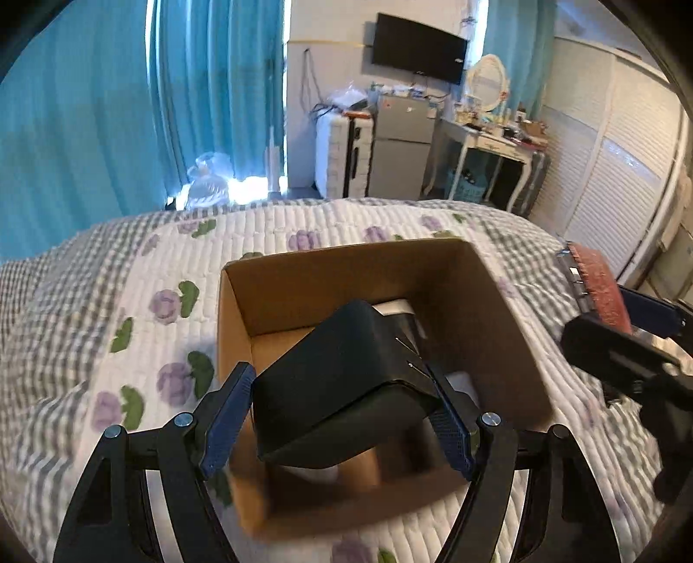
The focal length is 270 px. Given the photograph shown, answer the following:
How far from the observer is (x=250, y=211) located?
14.68 inches

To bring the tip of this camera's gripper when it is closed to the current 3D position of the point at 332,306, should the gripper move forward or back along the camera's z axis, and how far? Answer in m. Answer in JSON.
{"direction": "forward", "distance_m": 0.127}

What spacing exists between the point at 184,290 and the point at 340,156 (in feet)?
4.692

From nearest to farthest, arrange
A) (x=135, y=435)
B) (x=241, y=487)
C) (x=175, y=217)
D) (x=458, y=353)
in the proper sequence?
1. (x=135, y=435)
2. (x=241, y=487)
3. (x=458, y=353)
4. (x=175, y=217)

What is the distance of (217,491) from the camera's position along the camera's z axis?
16.1 cm

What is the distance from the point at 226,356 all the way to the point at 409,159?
69.16 inches

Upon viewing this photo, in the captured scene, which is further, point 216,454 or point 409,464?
point 409,464

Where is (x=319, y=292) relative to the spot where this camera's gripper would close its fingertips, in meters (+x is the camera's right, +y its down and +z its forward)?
(-0.014, -0.039, 0.103)

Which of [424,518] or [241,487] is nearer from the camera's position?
[241,487]

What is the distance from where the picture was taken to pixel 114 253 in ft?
0.947

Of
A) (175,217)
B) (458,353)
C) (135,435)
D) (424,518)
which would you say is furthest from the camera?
(175,217)

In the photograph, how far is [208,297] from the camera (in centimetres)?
28.3

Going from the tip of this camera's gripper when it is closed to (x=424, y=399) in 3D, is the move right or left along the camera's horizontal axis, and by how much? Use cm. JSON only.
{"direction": "right", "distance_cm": 2.9}

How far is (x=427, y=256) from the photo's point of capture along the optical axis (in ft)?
0.768

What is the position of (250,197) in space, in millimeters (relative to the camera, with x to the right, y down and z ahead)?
(-637, -737, 1823)

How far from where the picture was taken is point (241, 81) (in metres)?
1.287

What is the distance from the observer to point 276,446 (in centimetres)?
7.9

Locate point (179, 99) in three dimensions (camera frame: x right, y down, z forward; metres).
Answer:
(-1.085, -1.371, 1.227)

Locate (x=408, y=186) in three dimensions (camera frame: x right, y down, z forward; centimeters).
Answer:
(49.9, -75.9, 168.9)

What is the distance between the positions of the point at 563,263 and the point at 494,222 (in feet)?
0.514

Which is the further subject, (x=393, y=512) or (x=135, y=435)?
(x=393, y=512)

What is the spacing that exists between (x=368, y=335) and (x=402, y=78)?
2071 mm

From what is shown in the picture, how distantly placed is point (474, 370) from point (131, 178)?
1701 mm

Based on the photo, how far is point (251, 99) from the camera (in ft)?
4.635

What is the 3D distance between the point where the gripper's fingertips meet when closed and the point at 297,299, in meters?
0.113

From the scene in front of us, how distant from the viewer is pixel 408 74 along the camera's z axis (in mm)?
1348

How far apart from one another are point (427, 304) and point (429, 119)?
1.613m
